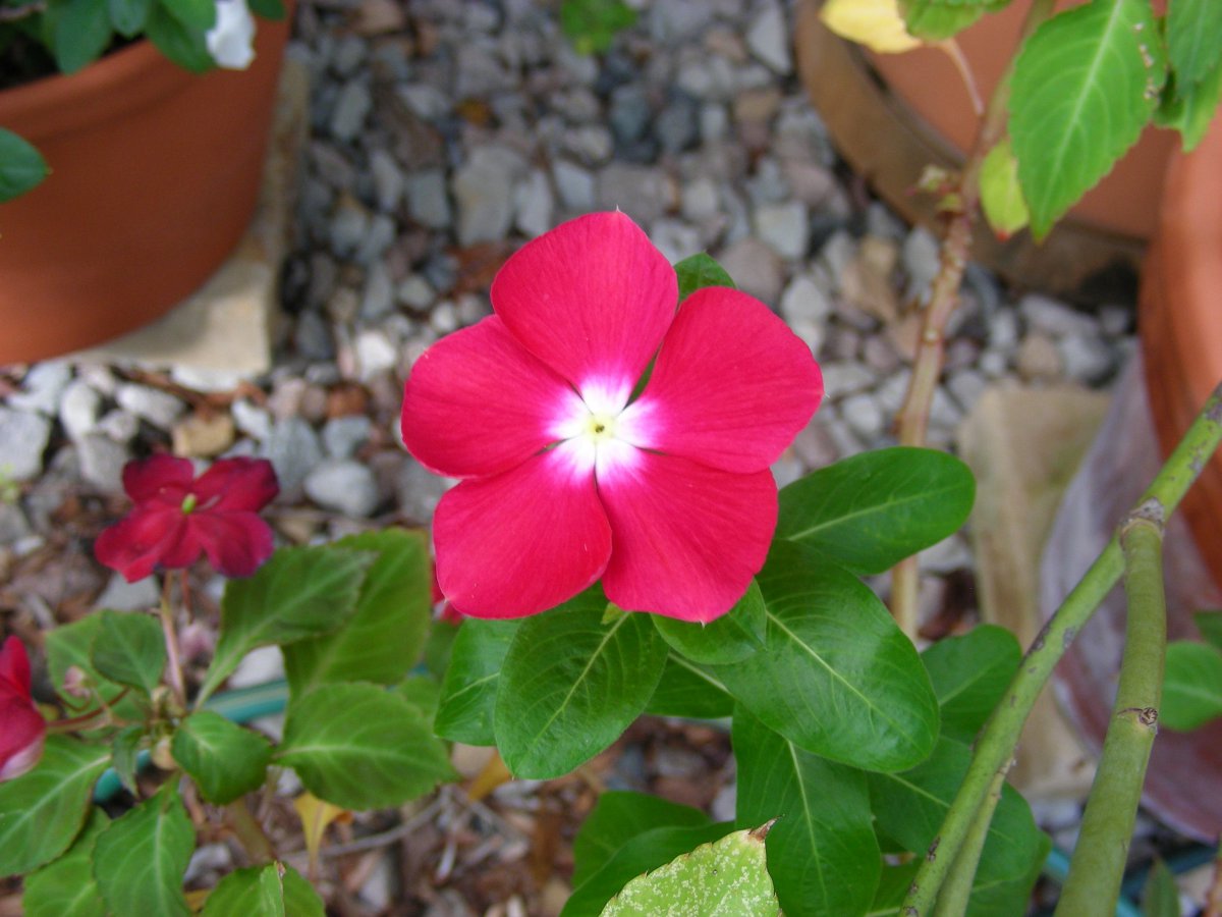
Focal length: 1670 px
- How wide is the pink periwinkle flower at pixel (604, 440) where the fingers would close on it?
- Best guess: 1.8 inches.
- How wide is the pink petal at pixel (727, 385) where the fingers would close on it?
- Best guess: 0.8 inches.
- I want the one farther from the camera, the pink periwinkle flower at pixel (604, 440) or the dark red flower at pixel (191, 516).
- The dark red flower is more distant.
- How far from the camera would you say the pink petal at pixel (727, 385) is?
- It's about 7.1 inches away.
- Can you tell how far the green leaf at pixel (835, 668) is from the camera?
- The green leaf at pixel (835, 668) sits about 7.7 inches away.
